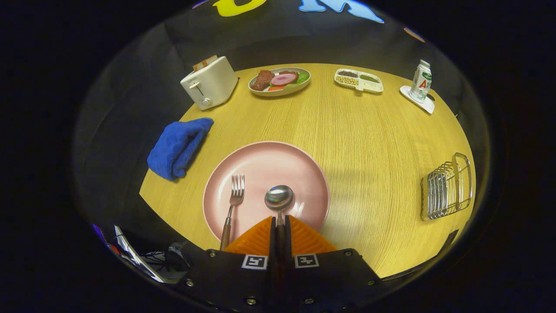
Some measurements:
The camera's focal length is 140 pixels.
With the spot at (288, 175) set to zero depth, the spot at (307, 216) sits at -40 mm.
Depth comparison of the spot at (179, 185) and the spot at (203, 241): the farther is the spot at (179, 185).
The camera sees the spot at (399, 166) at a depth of 193 mm.
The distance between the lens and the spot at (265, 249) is 83 mm.
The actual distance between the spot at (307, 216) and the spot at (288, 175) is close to 79 mm.
